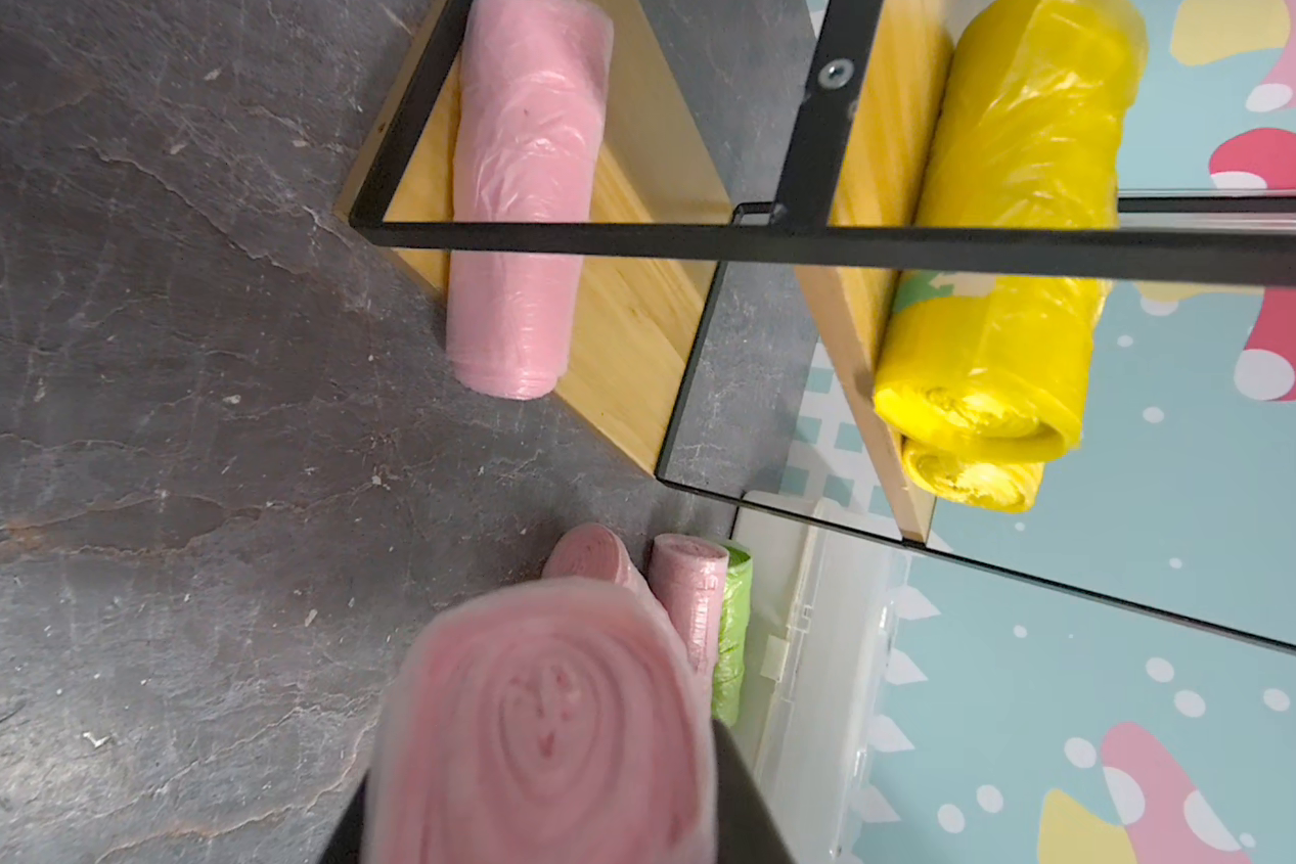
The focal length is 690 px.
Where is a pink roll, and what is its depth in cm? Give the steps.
Location: (541, 776)
Opposite edges: (367, 795), (714, 795)
Span in pixels = 714 - 367 = 347 px
True span ≈ 3.7 cm
Depth = focal length × true span / span in pixels = 690 × 3.7 / 347 = 7.4 cm
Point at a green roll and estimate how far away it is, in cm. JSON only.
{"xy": [732, 674], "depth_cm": 53.4}
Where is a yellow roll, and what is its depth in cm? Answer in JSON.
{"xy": [998, 487], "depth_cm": 24.3}
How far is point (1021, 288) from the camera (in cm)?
17.8
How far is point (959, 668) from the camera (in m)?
0.654
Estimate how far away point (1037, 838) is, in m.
0.581
